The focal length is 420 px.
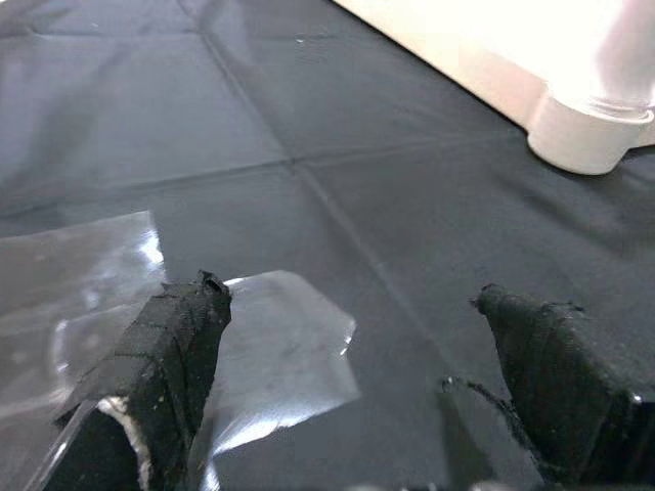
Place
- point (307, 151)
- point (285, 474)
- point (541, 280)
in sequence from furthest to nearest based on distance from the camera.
point (307, 151)
point (541, 280)
point (285, 474)

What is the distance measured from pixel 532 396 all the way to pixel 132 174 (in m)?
0.215

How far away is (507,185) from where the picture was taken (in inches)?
10.18

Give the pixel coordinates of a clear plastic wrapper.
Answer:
(257, 358)

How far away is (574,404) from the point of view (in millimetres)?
70

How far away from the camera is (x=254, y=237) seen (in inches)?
7.85

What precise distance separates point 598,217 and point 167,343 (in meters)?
0.257

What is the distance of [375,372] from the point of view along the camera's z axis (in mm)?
149

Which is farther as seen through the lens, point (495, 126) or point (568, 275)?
point (495, 126)

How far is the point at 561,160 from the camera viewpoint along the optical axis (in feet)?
0.892

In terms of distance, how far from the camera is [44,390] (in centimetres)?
13.0

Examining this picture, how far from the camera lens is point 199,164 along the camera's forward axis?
0.781 ft

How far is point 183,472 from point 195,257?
12.0 cm

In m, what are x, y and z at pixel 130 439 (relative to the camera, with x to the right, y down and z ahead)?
(-0.030, 0.029, 0.062)

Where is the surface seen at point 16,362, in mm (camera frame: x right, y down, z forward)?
(-103, 38, 136)

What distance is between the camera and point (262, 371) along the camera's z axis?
14.2 centimetres

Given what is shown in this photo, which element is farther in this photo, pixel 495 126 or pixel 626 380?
pixel 495 126

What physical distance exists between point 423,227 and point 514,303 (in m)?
0.129
